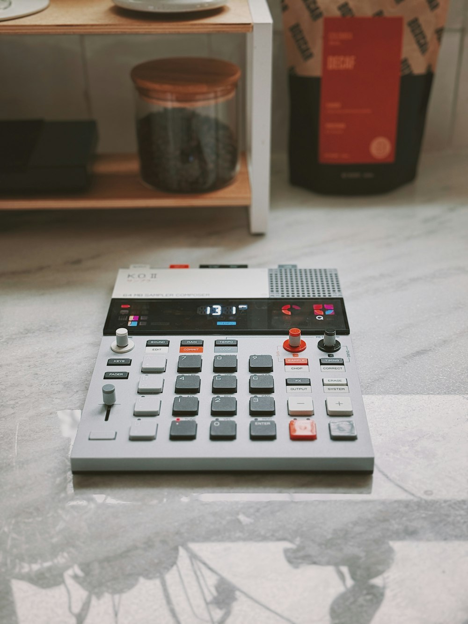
Please tell me the depth of the speaker grille as seen from the camera. In centimetres, please.
=> 83.8 centimetres.
Please tell me the depth of the sampler device as seen from the camera. In centimetres, please.
=> 73.0 centimetres.
Please tell me the depth of the wooden jar lid as seen from the camera. In centimetres, please.
=> 88.9 centimetres.
Please tell me the depth of the spot at pixel (146, 216) as seen from the camera. In centimetres, please.
=> 96.8 centimetres.
Please tell me the depth of the red label on bag as seen from the camera. In centimetres, please.
=> 94.6 centimetres.
Please tell me the depth of the spot at pixel (326, 60) as seen from the camera. In centimetres, please.
=> 93.4 centimetres.
